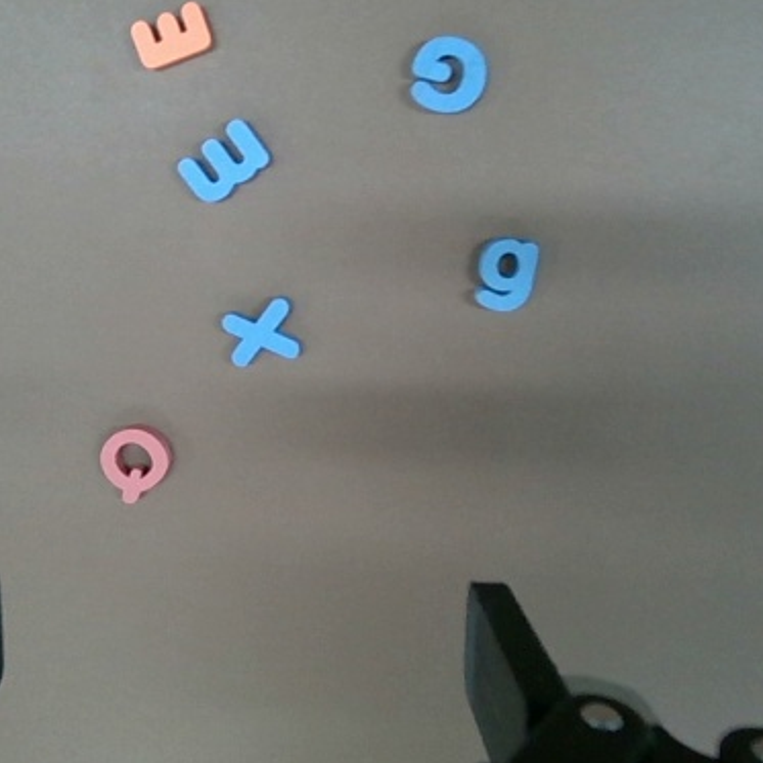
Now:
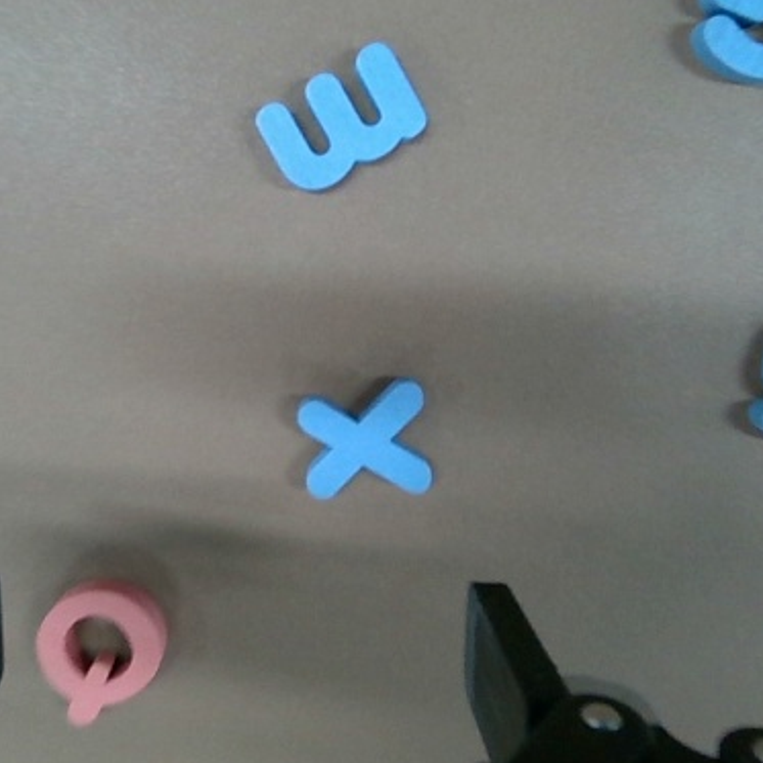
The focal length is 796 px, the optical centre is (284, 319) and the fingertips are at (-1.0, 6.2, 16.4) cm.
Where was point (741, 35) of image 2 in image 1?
[432, 90]
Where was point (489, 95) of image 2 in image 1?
[303, 137]
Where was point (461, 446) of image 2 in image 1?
[316, 330]
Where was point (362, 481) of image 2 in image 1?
[262, 355]
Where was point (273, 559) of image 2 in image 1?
[221, 403]
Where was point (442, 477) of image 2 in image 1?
[307, 348]
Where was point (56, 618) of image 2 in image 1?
[108, 446]
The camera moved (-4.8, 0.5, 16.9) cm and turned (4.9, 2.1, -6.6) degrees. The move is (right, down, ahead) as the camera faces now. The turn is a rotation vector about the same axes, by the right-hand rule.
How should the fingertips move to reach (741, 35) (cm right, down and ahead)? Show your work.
Match in image 1: (432, 90)
Lens distortion: small
Without the rotation = (432, 90) rotated by (-4.9, -2.1, 6.6) degrees = (420, 179)
Parallax in x = 420 − 741 = -321 px
Pixels from centre = 420 − 284 = 136 px
Depth = (focal length × move right − pixels from centre × move ahead) ÷ parallax = (796 × (-4.8) − 136 × 16.9) ÷ (-321) = (-3820.8 − 2298.4) ÷ (-321) = -6119.2 ÷ (-321) = 19.1 cm
Right of the camera ≈ 11.1 cm
Down from the camera ≈ -6.9 cm
From the fingertips = (right, down, depth) − fingertips = (11.1, -6.9, 19.1) − (-1.0, 6.2, 16.4) = (12.1, -13.1, 2.7) cm
Would the fingertips close on that exact spot? no
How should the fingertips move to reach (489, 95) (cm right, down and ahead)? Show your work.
Match in image 1: (303, 137)
Lens distortion: small
Without the rotation = (303, 137) rotated by (-4.9, -2.1, 6.6) degrees = (290, 209)
Parallax in x = 290 − 489 = -199 px
Pixels from centre = 290 − 284 = 6 px
Depth = (focal length × move right − pixels from centre × move ahead) ÷ parallax = (796 × (-4.8) − 6 × 16.9) ÷ (-199) = (-3820.8 − 101.4) ÷ (-199) = -3922.2 ÷ (-199) = 19.7 cm
Right of the camera = (x − centre x) × depth ÷ focal length = (489 − 284) × 19.7 ÷ 796 = 5.1 cm
Down from the camera = (y − centre y) × depth ÷ focal length = (95 − 319) × 19.7 ÷ 796 = -5.5 cm
From the fingertips = (right, down, depth) − fingertips = (5.1, -5.5, 19.7) − (-1.0, 6.2, 16.4) = (6.1, -11.7, 3.3) cm
Would the fingertips close on that exact spot? no
